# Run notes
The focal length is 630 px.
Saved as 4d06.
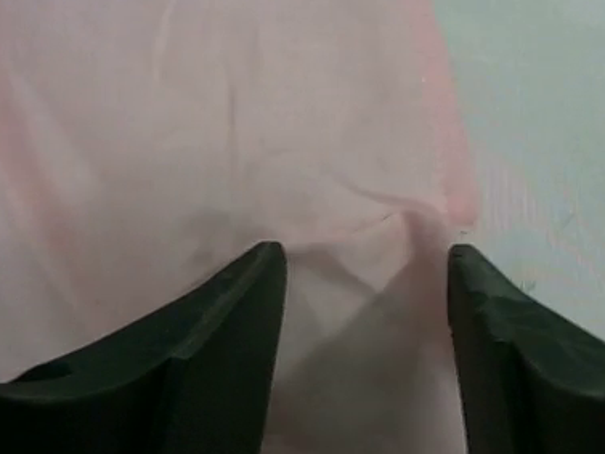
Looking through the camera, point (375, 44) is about 7.5 in away.
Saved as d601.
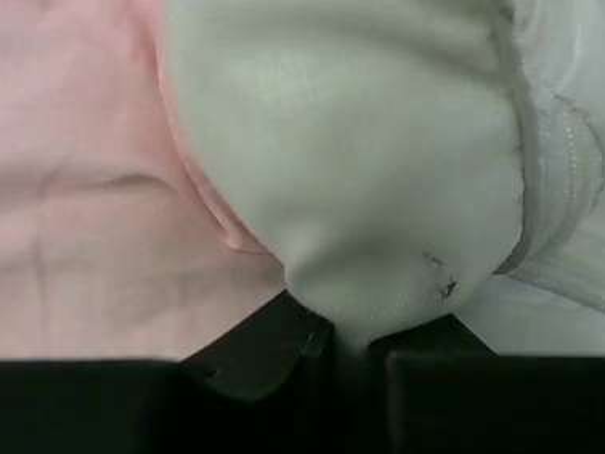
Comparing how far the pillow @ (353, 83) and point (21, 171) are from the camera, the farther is point (21, 171).
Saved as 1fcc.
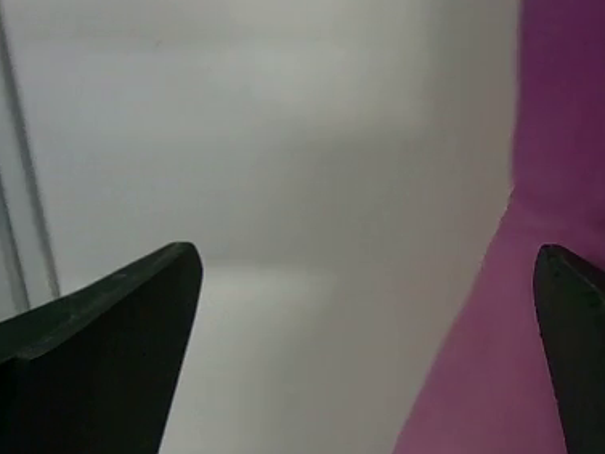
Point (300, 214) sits 9.6 in from the camera.
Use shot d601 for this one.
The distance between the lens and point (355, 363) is 3.7 in.
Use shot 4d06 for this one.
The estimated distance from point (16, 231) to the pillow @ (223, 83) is 2.7 in.
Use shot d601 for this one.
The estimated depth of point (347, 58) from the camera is 3.6 in.
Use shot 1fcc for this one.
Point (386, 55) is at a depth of 8.4 in.
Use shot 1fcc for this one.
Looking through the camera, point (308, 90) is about 8.8 in away.
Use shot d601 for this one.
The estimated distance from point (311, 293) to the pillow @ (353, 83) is 1.3 in.
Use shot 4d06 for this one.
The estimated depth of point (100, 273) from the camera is 6.6 in.
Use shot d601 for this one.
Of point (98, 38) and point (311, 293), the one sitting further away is point (98, 38).
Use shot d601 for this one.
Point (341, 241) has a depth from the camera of 3.7 in.
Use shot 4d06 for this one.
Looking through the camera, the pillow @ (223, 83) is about 7.3 in away.
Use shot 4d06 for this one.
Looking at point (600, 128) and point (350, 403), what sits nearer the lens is point (350, 403).
